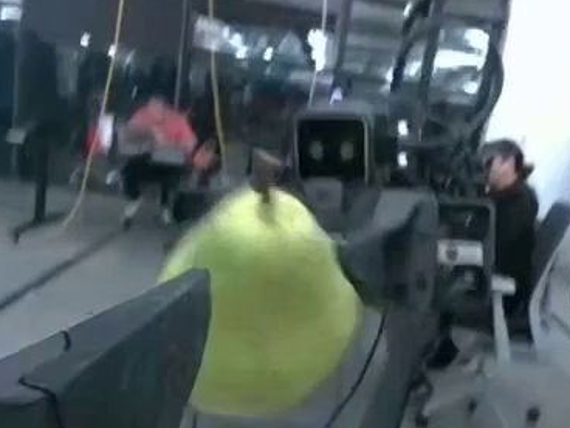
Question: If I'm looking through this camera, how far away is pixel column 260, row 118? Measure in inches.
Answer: 178.9in

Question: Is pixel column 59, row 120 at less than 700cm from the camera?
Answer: yes

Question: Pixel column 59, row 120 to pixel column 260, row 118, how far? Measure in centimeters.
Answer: 171.7cm

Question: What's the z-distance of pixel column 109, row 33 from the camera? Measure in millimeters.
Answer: 4442mm

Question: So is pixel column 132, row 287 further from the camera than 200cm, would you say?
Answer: yes

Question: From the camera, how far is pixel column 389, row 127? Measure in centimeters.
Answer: 28.6cm

